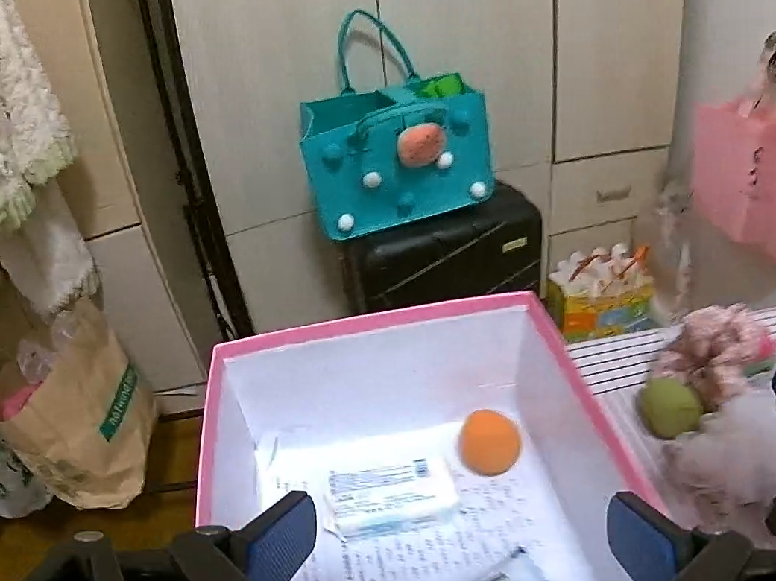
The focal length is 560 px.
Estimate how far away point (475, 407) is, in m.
0.392
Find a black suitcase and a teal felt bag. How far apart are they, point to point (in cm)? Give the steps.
Black suitcase: at (484, 248), depth ≈ 91.5 cm
Teal felt bag: at (389, 157), depth ≈ 78.5 cm
Difference across the image ≈ 18.6 cm
Depth difference = 91.5 − 78.5 = 13.0 cm
Straight-line distance = √(difference across the image² + depth difference²) = √(18.6² + 13.0²) = 22.7 cm
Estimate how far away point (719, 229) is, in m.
1.116
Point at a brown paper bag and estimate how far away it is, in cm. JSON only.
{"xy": [83, 430], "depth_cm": 81.0}
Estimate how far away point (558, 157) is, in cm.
111.2
